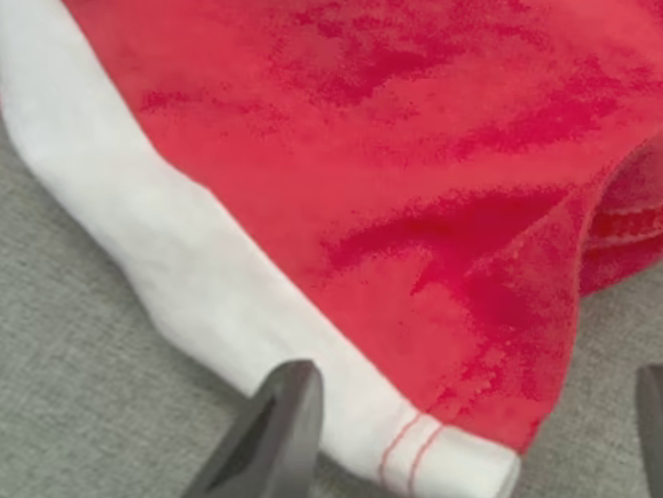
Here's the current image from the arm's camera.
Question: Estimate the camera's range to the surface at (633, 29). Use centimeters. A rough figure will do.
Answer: 15

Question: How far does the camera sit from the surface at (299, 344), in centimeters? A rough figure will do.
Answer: 13

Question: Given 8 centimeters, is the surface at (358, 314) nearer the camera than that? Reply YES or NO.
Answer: NO

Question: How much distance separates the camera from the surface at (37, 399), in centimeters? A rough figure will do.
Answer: 15

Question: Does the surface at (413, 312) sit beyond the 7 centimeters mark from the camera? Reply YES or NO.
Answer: YES

